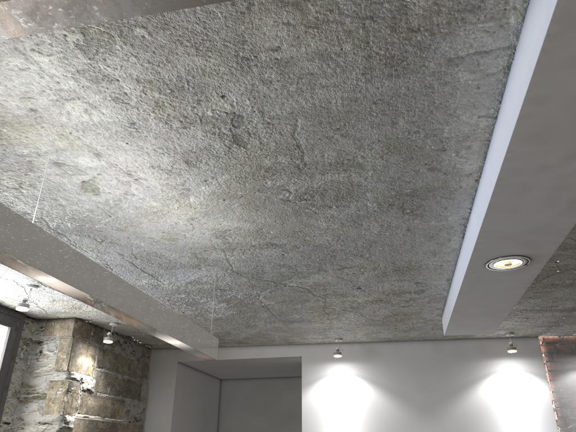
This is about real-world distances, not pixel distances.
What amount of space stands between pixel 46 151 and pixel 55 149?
41 mm

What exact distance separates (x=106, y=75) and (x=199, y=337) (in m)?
1.46

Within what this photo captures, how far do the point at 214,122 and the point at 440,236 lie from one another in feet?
4.45

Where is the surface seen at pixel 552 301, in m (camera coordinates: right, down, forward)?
(1.85, 0.60, 3.48)

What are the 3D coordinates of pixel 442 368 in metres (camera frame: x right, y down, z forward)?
(1.41, 1.40, 4.56)

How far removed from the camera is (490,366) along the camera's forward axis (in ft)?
14.7

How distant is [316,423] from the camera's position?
459cm

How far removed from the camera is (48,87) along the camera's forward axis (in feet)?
4.86

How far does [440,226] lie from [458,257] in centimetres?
45

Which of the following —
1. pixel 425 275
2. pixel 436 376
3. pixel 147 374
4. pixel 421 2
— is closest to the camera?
pixel 421 2

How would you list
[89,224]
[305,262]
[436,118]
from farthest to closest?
[305,262] → [89,224] → [436,118]

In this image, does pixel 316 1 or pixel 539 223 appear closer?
pixel 316 1

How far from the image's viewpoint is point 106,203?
7.14ft

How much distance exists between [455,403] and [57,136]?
4036mm

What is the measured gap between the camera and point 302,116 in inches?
62.9

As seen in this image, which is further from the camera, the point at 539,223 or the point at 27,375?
the point at 27,375

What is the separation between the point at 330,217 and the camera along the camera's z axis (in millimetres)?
2283

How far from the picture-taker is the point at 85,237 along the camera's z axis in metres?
2.51

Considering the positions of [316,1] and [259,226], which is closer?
[316,1]

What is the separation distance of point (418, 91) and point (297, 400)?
5.23 meters

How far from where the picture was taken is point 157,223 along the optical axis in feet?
7.73

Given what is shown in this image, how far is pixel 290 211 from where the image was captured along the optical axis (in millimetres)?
2225

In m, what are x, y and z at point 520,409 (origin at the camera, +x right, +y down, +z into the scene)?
(2.00, 1.67, 4.30)
